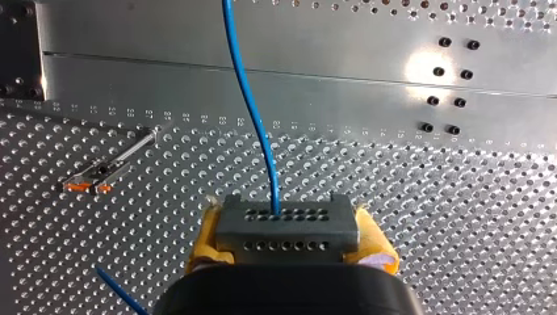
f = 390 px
Kindly provide the distance between the spot at (214, 166) and the spot at (385, 126). I need it in inches. 7.8 inches
Tell me how far into the scene the spot at (373, 183) sits, measured from the camera. I need it in inches. 18.2 inches
camera to the spot at (432, 51) distance pls
I need it in inches. 16.4 inches
Between the spot at (535, 101) and the spot at (432, 51), how far is it (inches)? 5.1 inches
Depth to the spot at (214, 166), please. I need it in inches. 17.9 inches
